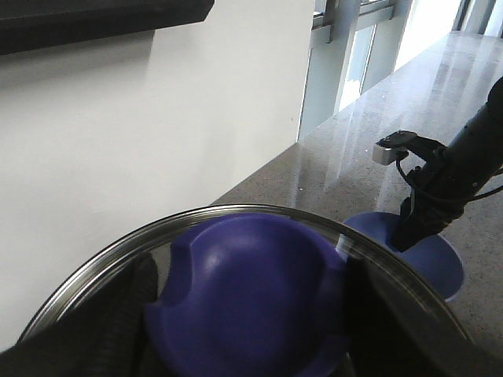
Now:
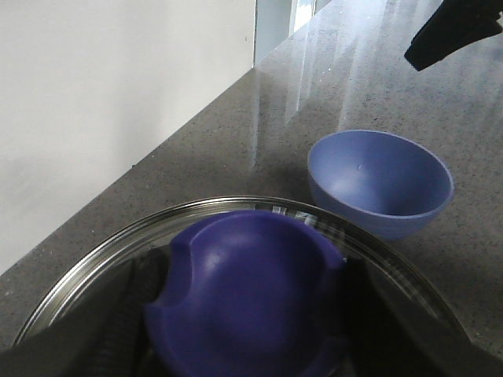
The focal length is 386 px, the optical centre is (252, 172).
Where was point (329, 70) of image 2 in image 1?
[366, 151]
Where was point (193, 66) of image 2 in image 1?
[243, 142]
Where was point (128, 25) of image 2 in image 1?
[196, 112]
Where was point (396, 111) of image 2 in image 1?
hidden
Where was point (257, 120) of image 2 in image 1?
[294, 192]
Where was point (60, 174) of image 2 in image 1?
[126, 226]
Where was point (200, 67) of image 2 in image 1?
[249, 142]
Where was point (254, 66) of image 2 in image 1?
[297, 141]
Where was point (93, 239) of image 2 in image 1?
hidden
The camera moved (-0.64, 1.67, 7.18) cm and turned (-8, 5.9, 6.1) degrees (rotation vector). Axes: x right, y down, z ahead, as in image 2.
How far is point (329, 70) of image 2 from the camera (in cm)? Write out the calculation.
Same point in image 1: (366, 151)
Lens distortion: small
Without the rotation = (366, 151) rotated by (8, -5.9, -6.1) degrees = (320, 87)
Shift in y = 87 - 70 = 17 px
Pixels from centre = 87 - 172 = -85 px
Depth = (focal length * move down - pixels from centre * move ahead) / shift = (386 * 1.67 - (-85) * 7.18) / 17 = (644.62 - (-610.3)) / 17 = 1254.92 / 17 = 73.8 cm
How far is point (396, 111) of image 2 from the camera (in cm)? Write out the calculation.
Same point in image 1: hidden, so can't triangulate
Depth by eye: about 64.1 cm
